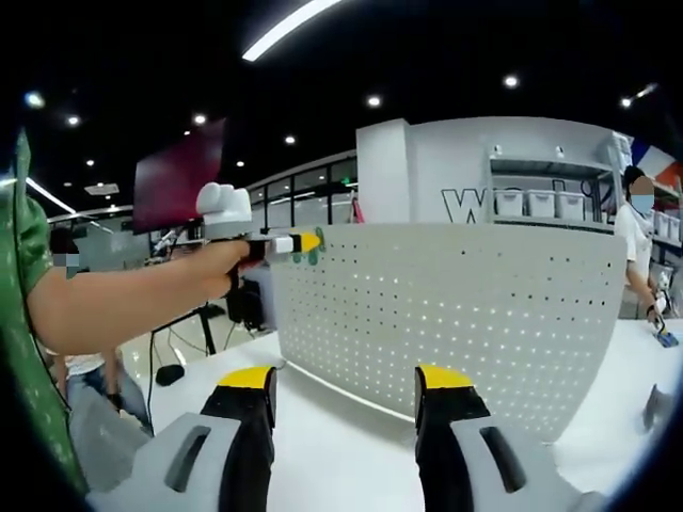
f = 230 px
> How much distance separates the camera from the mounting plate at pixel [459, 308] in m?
0.29
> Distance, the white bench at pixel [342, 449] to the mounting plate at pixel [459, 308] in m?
0.31
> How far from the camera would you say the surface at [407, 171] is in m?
2.46
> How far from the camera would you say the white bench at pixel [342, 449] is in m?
0.29
